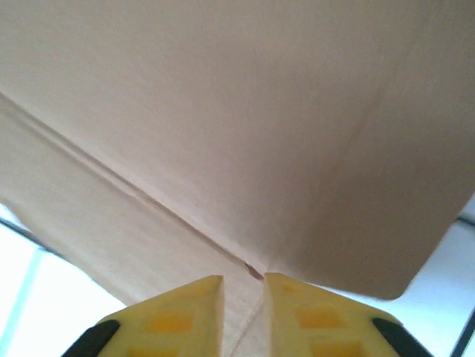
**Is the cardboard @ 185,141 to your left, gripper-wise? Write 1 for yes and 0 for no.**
1

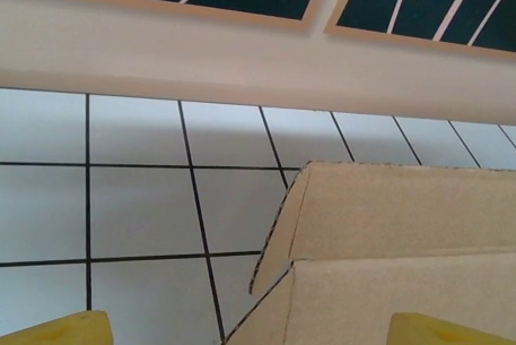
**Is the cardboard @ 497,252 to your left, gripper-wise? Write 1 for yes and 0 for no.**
0

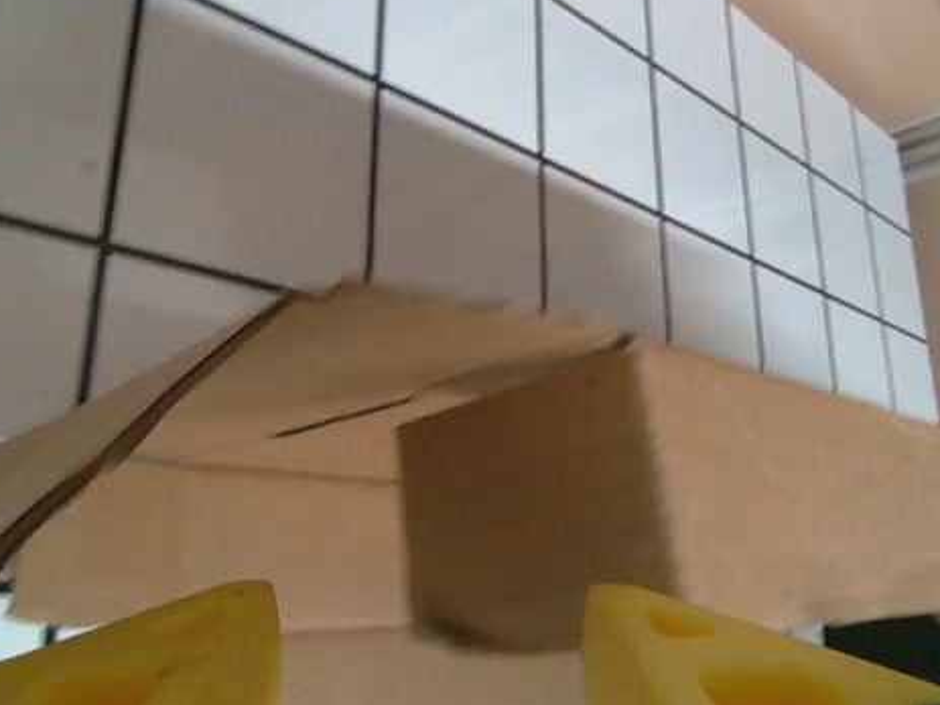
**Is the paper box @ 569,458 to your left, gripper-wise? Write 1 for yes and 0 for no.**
0

